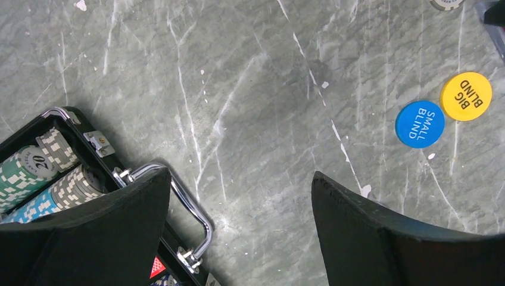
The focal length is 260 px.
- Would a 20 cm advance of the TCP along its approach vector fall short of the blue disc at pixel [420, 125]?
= nope
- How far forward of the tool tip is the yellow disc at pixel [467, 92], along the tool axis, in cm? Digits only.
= 12.9
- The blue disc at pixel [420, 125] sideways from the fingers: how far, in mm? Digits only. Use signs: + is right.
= 182
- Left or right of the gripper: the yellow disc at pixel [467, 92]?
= right
